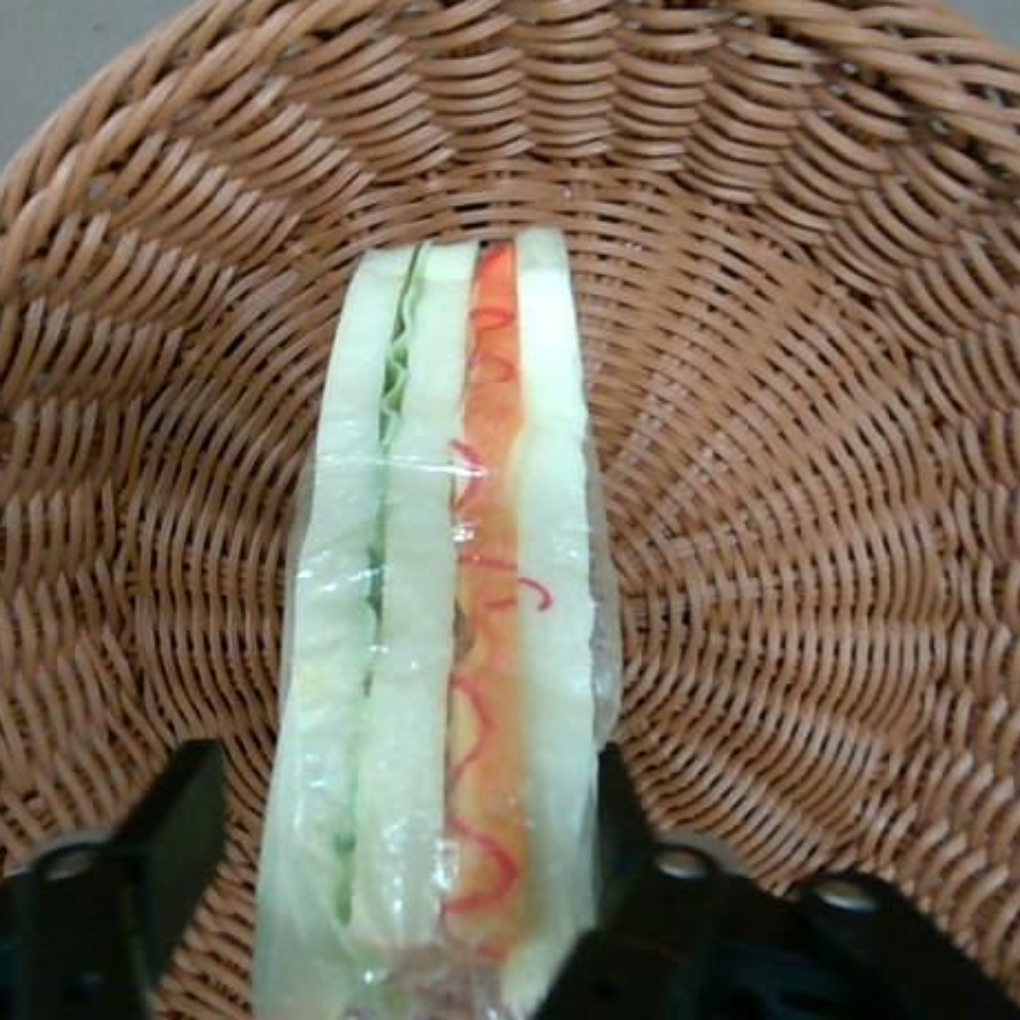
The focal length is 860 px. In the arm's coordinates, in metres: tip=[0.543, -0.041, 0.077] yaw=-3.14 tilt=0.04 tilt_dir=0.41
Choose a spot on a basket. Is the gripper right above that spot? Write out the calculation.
Basket: pixel (864, 512)
Where the gripper would land: (407, 775)
Offset right in the picture ≈ 0.108 m
Offset up in the picture ≈ 0.039 m
Picture right, in the arm's axes = (cos(yaw), sin(yaw)) = (cos(-3.14), sin(-3.14)) = (-1.000, -0.002)
Picture up, in the arm's axes = (-sin(yaw), cos(yaw)) = (0.002, -1.000)
Move = offset right * picture right + offset up * picture up = 0.108 * (-1.000, -0.002) + 0.039 * (0.002, -1.000) = (-0.108, -0.039) m
New position = tip + move = (0.543, -0.041) + (-0.108, -0.039) = (0.435, -0.080) m
Distance to move = sqrt((-0.108)^2 + (-0.039)^2) = 0.115 m
Lined up (within 0.02 m)? 0.115 >= 0.02, so no
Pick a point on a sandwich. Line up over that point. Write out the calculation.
Sandwich: pixel (443, 622)
Where the gripper would land: (407, 775)
Offset right in the picture ≈ 0.009 m
Offset up in the picture ≈ 0.037 m
Picture right, in the arm's axes = (cos(yaw), sin(yaw)) = (cos(-3.14), sin(-3.14)) = (-1.000, -0.002)
Picture up, in the arm's axes = (-sin(yaw), cos(yaw)) = (0.002, -1.000)
Move = offset right * picture right + offset up * picture up = 0.009 * (-1.000, -0.002) + 0.037 * (0.002, -1.000) = (-0.009, -0.037) m
New position = tip + move = (0.543, -0.041) + (-0.009, -0.037) = (0.534, -0.078) m
Distance to move = sqrt((-0.009)^2 + (-0.037)^2) = 0.038 m
Lined up to begin with (within 0.02 m)? 0.038 >= 0.02, so no
